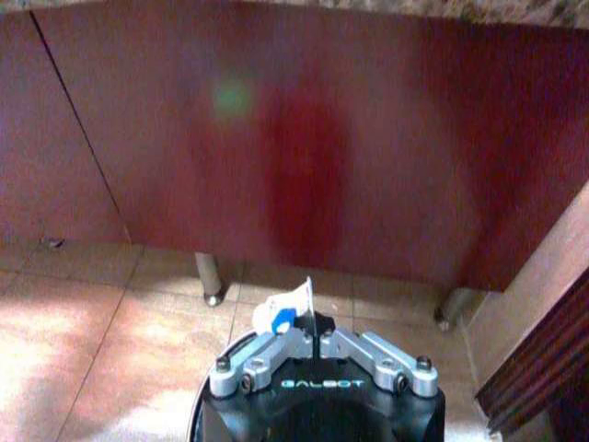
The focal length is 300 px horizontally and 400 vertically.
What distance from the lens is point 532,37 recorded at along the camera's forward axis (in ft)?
1.077

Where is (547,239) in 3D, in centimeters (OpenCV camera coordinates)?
(41.0, 1.6, 48.7)

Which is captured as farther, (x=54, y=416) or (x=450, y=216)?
(x=54, y=416)

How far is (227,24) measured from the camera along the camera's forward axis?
1.151 ft

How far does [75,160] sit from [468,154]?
0.614m

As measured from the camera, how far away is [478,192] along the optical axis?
45.0cm

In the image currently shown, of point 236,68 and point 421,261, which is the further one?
point 421,261

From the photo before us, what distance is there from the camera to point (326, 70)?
37.0 cm

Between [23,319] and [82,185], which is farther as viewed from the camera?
[23,319]

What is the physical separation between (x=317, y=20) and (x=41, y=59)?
37.2cm

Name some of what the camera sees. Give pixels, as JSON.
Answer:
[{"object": "blue cap", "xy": [287, 312]}]

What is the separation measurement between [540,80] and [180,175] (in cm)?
50.3

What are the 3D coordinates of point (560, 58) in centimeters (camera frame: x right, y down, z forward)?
(29.9, -14.3, 33.7)

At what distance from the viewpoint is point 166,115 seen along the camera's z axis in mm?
430

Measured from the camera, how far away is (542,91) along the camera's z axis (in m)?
0.358

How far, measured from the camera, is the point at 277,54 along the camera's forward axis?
36.5cm

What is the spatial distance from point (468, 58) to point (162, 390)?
0.705 m

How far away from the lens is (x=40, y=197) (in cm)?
55.2
